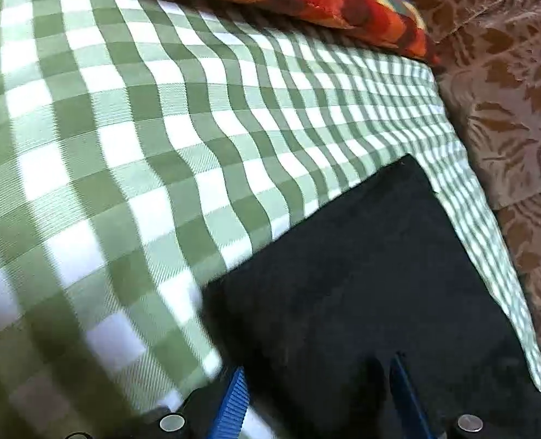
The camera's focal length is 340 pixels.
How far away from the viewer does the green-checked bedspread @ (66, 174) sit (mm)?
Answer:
90
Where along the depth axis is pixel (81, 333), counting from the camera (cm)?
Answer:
7.9
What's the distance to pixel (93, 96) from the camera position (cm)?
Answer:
10.3
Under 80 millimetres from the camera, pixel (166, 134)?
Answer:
No.
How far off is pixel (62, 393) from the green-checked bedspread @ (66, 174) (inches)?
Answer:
2.5
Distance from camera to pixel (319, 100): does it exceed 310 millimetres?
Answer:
No.
